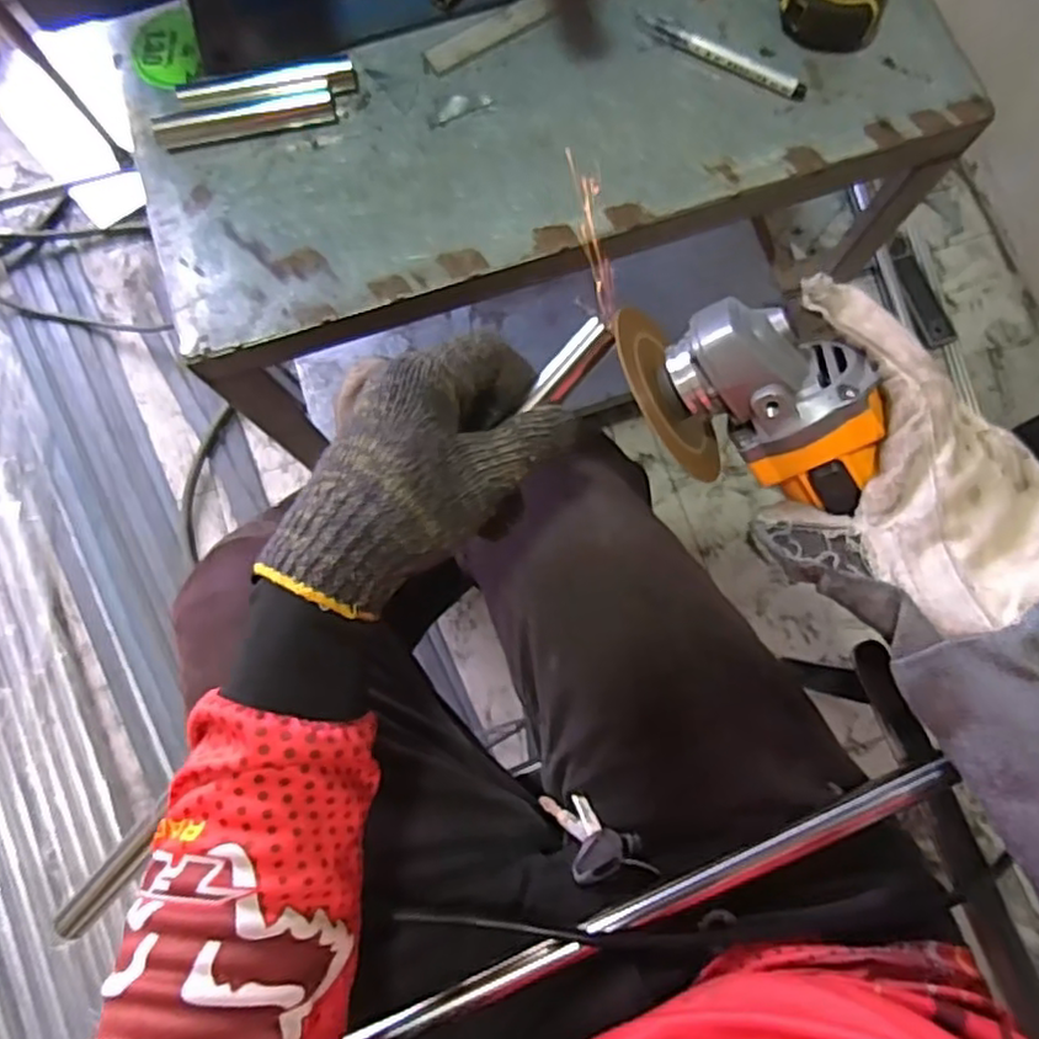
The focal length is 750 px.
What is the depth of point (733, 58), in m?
0.56
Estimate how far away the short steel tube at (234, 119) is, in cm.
54.5
